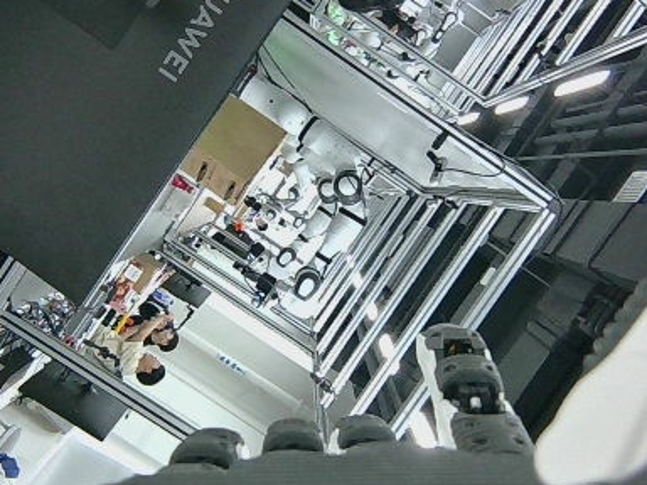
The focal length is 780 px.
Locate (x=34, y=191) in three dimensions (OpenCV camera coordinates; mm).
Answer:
(-260, -46, 700)

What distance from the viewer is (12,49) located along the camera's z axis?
0.69 metres

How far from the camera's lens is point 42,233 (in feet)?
2.30

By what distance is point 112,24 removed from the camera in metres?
0.68

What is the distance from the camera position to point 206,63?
0.68 m

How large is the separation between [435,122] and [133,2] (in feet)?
5.35

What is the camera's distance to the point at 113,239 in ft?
2.29

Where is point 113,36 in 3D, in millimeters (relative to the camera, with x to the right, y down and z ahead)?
(-182, -179, 678)

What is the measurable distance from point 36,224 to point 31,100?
111mm

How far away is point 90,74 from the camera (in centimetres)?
68.3

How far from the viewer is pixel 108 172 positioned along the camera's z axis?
68.9cm

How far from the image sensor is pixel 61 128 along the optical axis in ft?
2.26

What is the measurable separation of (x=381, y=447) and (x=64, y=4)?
0.65 meters

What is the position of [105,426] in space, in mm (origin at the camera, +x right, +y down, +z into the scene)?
(-699, 591, 2486)

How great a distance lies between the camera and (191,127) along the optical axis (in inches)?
26.91

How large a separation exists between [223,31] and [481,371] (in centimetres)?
52.7

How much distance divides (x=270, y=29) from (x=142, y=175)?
17.0 cm
